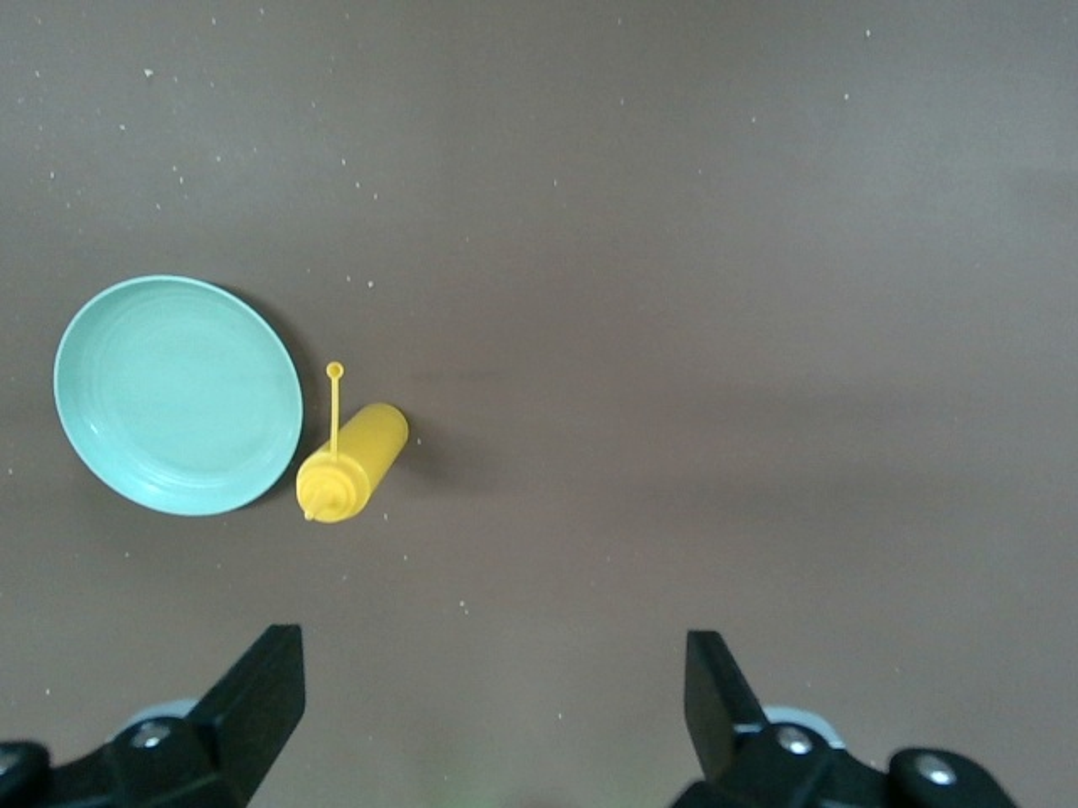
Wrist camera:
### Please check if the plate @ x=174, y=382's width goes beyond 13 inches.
No.

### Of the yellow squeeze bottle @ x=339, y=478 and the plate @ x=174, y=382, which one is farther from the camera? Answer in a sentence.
Between the plate @ x=174, y=382 and the yellow squeeze bottle @ x=339, y=478, the object deeper in the scene is the plate.

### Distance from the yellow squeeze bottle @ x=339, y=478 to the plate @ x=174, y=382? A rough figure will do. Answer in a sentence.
In the real scene, the plate @ x=174, y=382 and the yellow squeeze bottle @ x=339, y=478 are separated by 9 inches, point to point.

